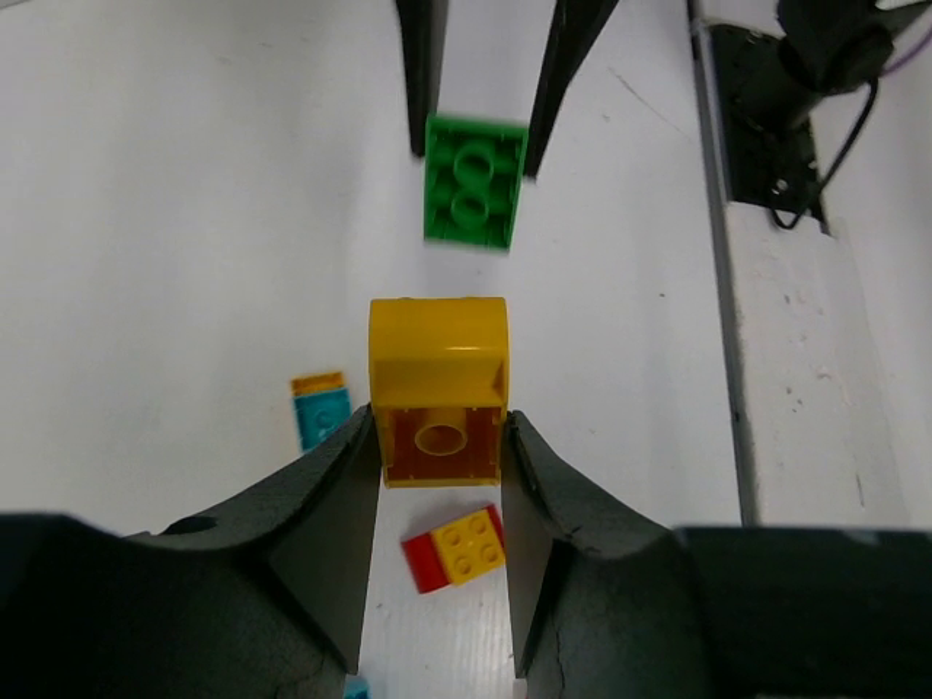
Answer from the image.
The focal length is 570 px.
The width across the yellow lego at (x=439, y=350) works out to 1.2 in.
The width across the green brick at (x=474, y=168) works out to 1.3 in.
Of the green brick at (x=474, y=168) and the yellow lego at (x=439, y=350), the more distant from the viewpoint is the green brick.
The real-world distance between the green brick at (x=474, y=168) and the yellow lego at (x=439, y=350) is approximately 3.7 in.
